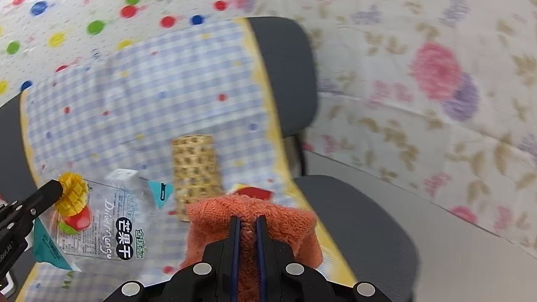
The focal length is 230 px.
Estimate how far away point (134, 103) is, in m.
0.416
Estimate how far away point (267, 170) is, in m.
0.495
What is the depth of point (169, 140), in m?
0.447
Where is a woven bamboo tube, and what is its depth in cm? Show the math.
Location: (197, 177)
Edge pixels: (173, 180), (220, 174)
Span in pixels = √((220 − 173)² + (180 − 174)²) = 47 px
True span ≈ 8.3 cm
Depth = focal length × true span / span in pixels = 230 × 8.3 / 47 = 40.6 cm
